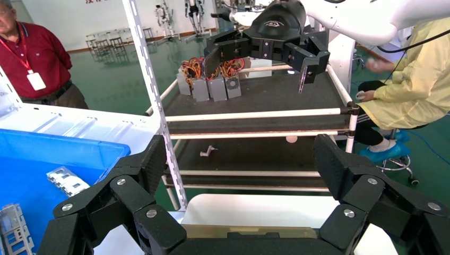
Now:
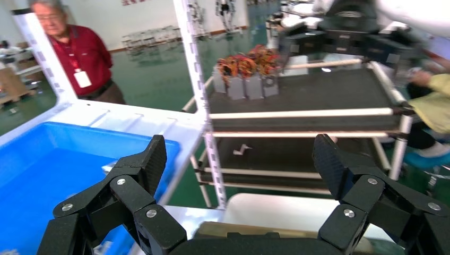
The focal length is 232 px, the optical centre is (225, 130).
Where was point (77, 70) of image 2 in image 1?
[30, 72]
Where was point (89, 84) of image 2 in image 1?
[44, 86]
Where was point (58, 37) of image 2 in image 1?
[4, 36]
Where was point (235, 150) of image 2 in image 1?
[201, 152]
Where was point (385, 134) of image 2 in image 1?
[336, 132]
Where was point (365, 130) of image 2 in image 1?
[319, 129]
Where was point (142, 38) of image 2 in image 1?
[108, 38]
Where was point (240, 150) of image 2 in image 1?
[207, 152]
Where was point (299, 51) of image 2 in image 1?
[226, 58]
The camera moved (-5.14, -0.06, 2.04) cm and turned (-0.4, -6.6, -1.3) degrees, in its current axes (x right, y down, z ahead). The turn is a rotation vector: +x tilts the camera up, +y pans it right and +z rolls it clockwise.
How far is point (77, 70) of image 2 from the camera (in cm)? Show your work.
In image 1: (30, 72)
Lens distortion: small
Without the rotation = (30, 72) rotated by (0.4, 6.6, 1.3) degrees = (73, 71)
Parallax in x = 73 - 77 = -4 px, too small to triangulate
Depth ≈ 190.9 cm
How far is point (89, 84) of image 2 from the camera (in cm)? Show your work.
In image 1: (44, 86)
Lens distortion: small
Without the rotation = (44, 86) rotated by (0.4, 6.6, 1.3) degrees = (84, 84)
Parallax in x = 84 - 89 = -5 px, too small to triangulate
Depth ≈ 197.4 cm
